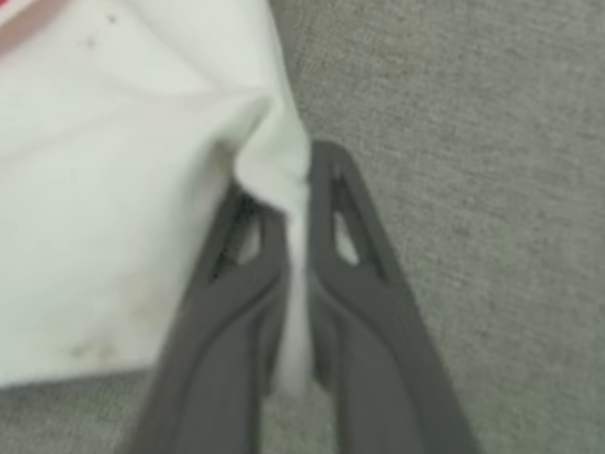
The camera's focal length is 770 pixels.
Point (432,99) is how far from the camera? A rough figure will do. Answer: 0.17 meters
How far back from the lens is point (420,216)? A rough figure will do. Answer: 0.16 meters
the depth at point (102,35)? A rough figure will do. Answer: 0.15 meters
How far off is point (66,398) from point (102,35)? A rough figure will do. Answer: 0.07 meters
